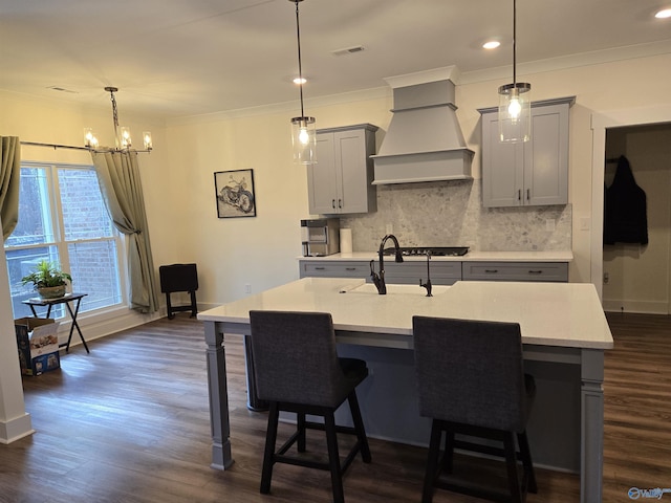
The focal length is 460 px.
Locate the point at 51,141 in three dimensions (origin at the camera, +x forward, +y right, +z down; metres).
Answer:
(4.88, -2.99, -1.16)

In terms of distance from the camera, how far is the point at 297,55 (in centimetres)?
387

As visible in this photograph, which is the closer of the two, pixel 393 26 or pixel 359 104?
pixel 393 26

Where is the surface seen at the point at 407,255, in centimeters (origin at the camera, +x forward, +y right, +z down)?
(477, 74, 4)

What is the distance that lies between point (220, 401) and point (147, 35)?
2.60 metres

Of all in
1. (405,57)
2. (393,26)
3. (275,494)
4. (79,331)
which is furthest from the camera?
(79,331)

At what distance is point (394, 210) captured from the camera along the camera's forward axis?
5.23 metres

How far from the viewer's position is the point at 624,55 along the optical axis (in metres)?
4.16

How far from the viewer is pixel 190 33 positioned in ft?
10.8

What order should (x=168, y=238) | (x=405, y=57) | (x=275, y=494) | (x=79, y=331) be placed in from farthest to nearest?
(x=168, y=238) > (x=79, y=331) > (x=405, y=57) > (x=275, y=494)

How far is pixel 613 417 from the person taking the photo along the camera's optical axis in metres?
2.91

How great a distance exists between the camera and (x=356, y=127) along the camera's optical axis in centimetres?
491

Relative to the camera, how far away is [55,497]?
2342mm

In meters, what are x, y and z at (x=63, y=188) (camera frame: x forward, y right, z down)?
(5.09, -2.99, -0.70)

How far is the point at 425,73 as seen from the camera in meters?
4.54

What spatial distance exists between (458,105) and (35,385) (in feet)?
15.6

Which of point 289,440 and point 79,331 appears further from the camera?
point 79,331

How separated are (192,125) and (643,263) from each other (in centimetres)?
594

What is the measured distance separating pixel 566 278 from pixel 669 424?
1.49 m

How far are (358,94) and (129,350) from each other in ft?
12.2

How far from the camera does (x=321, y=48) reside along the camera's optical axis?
374 cm

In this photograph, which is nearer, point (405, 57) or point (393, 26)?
point (393, 26)

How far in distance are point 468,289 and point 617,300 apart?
3.89 metres
